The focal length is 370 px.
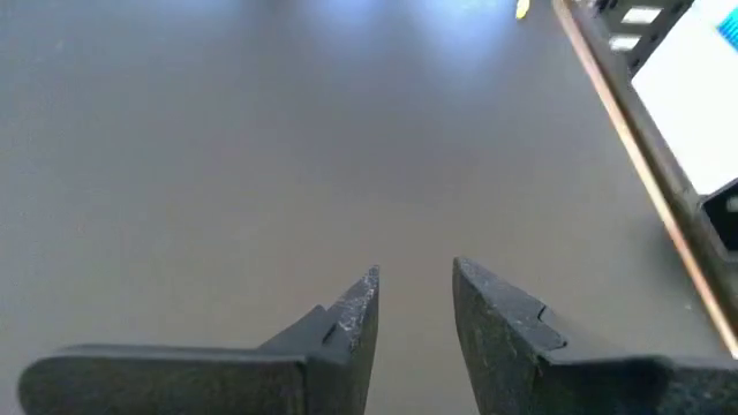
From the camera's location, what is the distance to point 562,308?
0.22m

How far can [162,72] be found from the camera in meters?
0.30

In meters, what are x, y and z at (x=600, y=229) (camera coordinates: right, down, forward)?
(0.154, 0.012, 0.251)

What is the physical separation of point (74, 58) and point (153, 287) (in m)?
0.23

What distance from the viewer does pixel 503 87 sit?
32.3 centimetres

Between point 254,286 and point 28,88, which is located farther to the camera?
point 28,88

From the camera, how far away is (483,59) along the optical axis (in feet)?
1.12

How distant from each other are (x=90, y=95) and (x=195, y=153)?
0.351 ft

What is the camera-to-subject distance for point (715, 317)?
22.2 cm

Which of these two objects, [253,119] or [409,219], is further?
[253,119]

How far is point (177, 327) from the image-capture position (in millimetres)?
196

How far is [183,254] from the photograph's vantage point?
0.720ft

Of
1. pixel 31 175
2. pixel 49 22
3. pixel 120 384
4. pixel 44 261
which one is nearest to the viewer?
pixel 120 384

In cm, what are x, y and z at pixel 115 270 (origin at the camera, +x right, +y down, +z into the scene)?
(-14.6, 3.3, 21.0)

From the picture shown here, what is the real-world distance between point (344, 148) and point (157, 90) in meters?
0.16

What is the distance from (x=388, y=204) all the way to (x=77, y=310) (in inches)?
7.28

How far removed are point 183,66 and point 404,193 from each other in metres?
0.22

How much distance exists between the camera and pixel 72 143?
258 millimetres

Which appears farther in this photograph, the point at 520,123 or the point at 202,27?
the point at 202,27

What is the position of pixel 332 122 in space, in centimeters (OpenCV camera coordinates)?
(-3.0, -6.8, 28.6)

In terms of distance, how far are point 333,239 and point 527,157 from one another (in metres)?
0.16

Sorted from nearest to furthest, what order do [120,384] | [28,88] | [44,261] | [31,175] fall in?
[120,384]
[44,261]
[31,175]
[28,88]

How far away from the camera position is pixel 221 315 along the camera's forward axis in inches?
7.94
